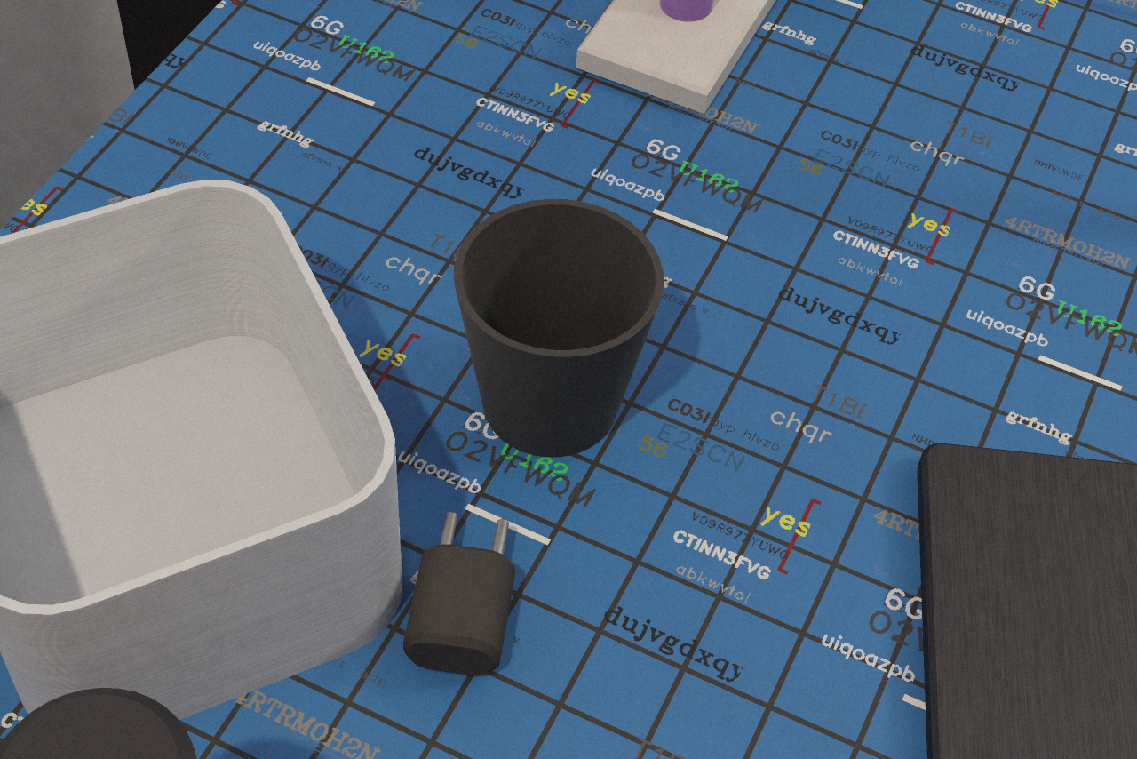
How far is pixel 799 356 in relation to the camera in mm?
697

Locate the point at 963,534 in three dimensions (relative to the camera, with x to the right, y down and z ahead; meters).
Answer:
(0.146, 0.057, 0.633)

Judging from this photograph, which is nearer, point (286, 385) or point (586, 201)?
point (286, 385)

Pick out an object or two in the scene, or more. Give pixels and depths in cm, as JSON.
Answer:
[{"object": "plug", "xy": [460, 605], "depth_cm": 59.0}]

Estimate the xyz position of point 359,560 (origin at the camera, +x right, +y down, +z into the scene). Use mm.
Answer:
(-69, 59, 562)

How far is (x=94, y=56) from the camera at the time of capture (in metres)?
1.27

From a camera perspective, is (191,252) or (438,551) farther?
(191,252)

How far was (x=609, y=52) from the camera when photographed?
78.4cm

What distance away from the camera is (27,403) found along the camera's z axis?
25.98 inches

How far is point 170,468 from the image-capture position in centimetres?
64.4

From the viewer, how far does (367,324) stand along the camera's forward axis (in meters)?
0.70

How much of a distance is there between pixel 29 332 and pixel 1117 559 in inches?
16.19

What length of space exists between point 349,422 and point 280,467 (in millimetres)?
55

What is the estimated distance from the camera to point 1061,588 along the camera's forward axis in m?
0.62

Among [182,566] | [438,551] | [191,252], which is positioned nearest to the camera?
[182,566]

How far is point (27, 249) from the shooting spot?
0.60m

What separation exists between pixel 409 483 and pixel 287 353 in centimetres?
7.6

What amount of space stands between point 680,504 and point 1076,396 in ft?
0.57
